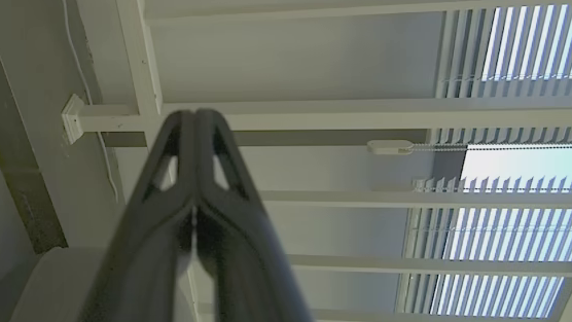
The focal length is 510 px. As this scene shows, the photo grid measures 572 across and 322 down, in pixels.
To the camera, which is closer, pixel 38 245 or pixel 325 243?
pixel 38 245

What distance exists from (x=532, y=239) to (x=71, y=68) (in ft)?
3.276

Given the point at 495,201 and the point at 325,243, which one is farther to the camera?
the point at 325,243

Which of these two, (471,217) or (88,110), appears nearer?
(88,110)

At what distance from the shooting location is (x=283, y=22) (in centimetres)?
105.0

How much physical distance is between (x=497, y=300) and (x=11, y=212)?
3.504 ft

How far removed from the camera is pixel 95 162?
1042 mm

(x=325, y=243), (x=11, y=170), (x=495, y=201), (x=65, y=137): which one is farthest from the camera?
(x=325, y=243)

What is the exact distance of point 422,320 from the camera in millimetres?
1292

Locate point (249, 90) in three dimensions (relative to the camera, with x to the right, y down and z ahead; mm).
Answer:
(-82, -164, 1160)

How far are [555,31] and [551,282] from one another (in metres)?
0.567

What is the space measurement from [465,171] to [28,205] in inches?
33.52

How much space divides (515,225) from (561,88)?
29.8 cm

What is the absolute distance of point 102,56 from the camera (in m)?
1.041

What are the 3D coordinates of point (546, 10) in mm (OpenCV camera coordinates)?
(437, -258, 925)

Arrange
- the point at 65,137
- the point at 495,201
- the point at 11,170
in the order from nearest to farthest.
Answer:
the point at 11,170 < the point at 65,137 < the point at 495,201

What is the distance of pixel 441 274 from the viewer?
1193mm

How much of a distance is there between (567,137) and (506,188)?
0.500 ft

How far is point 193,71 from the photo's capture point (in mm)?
1119

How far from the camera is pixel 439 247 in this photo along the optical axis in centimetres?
119.6

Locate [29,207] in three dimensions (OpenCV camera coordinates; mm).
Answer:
(-452, 88, 838)

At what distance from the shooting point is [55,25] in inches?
32.62

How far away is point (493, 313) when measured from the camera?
131.1 cm
